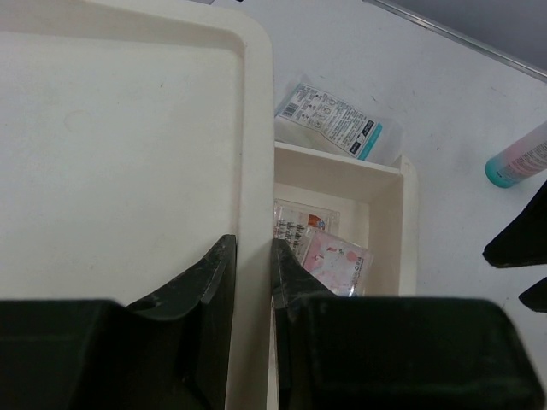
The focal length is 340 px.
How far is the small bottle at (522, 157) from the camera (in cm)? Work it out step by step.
Real span ~ 4.2 cm
Edge pixels: (513, 143), (533, 174)
Span in the image = sqrt((533 - 513)**2 + (174 - 143)**2) = 37 px
Distance = focal length * real span / span in the image = 340 * 4.2 / 37 = 38.6 cm
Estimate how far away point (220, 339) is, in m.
0.088
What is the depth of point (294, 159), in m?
0.304
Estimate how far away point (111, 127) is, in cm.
16.7
